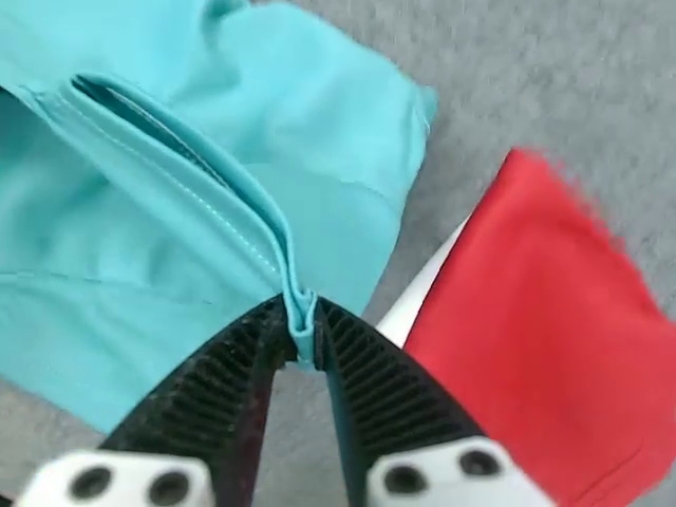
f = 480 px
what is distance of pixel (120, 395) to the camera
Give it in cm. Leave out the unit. 23.0
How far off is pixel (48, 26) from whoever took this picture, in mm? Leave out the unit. 208
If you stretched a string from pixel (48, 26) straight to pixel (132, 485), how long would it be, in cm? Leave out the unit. 21.2
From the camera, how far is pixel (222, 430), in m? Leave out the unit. 0.086
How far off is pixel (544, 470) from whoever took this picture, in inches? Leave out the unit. 10.1
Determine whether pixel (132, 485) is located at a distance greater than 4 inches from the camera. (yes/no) No
